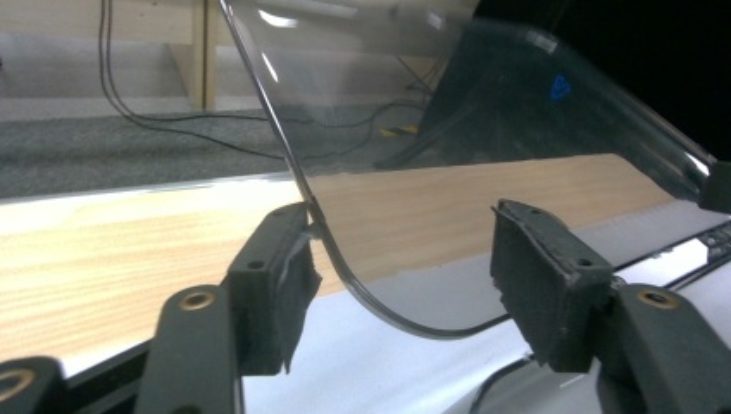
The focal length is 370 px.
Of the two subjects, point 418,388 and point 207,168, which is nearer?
point 418,388

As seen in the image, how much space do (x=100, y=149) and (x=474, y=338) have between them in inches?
48.19

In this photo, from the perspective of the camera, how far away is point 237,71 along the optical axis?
1544 millimetres

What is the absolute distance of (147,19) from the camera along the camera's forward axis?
1.008 m

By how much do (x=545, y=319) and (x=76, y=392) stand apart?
8.0 cm

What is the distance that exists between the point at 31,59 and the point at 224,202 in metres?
1.485

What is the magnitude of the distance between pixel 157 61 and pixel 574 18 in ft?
4.766

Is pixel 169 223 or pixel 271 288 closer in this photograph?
pixel 271 288

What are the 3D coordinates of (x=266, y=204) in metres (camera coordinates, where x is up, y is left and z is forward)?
(0.001, 0.064, 0.245)

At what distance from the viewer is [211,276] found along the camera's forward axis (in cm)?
19.4

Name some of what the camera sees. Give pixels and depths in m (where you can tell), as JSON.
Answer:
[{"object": "lid", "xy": [449, 207]}, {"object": "wooden strip", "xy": [130, 250], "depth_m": 0.193}]

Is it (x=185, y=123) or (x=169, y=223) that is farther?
(x=185, y=123)

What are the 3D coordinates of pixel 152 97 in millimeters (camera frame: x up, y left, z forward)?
(376, 731, 1279)

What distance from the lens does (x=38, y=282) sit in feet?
0.554

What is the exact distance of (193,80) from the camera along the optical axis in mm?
1224

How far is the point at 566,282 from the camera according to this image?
0.222ft

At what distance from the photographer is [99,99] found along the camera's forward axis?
1.199m

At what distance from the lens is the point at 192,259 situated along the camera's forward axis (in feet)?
0.653
